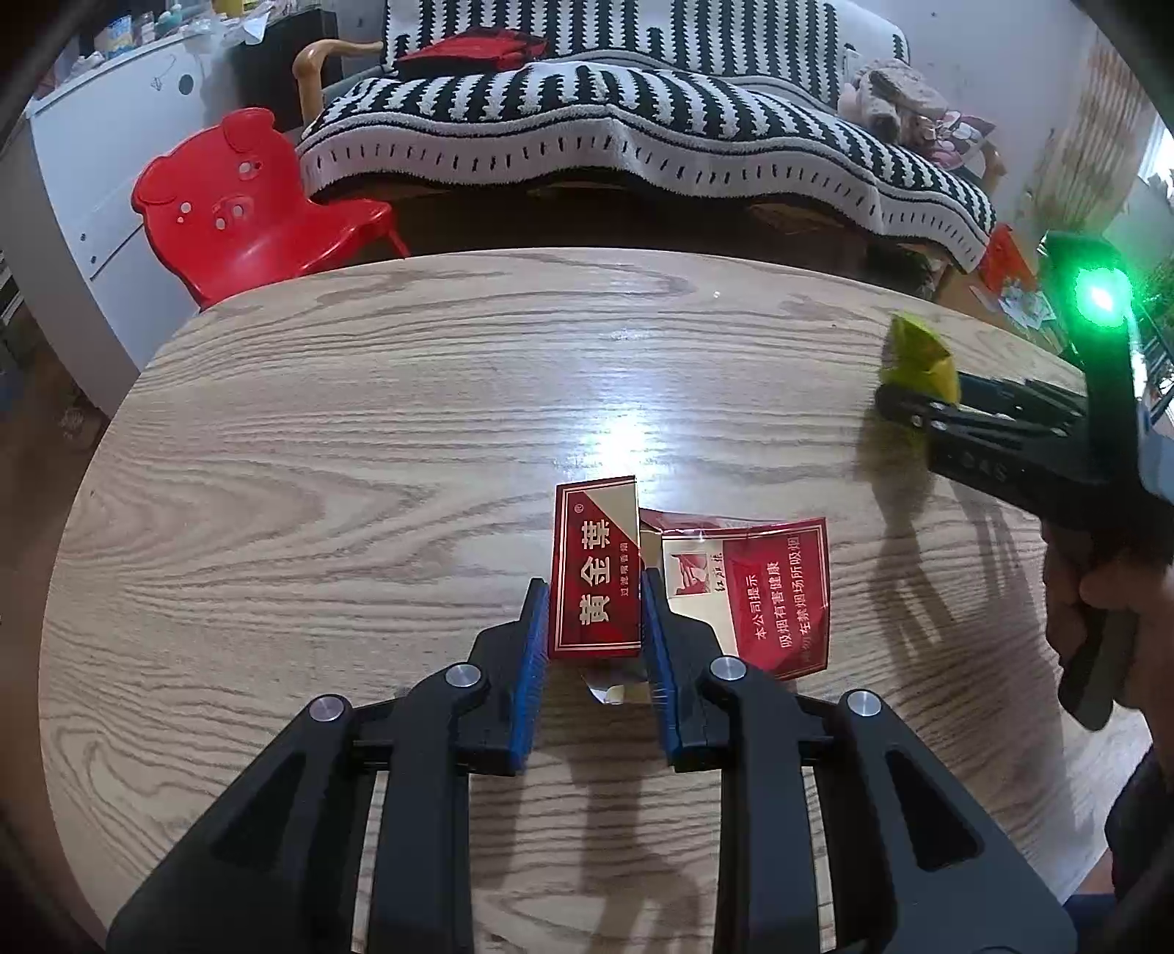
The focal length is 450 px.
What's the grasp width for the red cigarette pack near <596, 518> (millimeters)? 25 millimeters
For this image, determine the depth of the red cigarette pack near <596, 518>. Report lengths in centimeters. 13.5 centimeters
